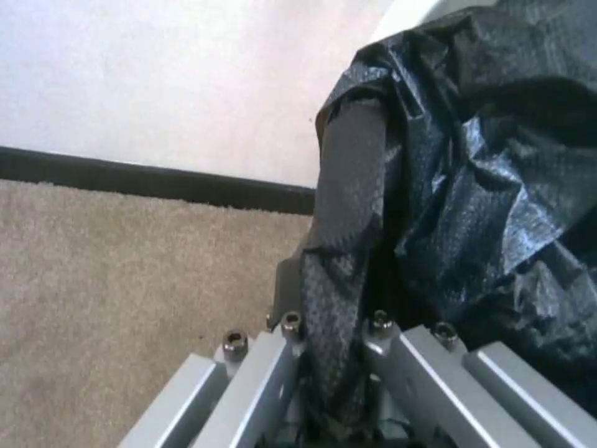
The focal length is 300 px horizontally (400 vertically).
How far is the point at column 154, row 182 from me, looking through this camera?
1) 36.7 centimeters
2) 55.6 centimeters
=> 2
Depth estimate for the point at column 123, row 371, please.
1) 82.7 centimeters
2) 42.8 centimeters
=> 2
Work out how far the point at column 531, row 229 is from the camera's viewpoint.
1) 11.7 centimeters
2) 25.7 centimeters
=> 1
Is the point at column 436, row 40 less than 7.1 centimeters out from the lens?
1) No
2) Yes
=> 1
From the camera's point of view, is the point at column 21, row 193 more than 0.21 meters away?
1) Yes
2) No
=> 1
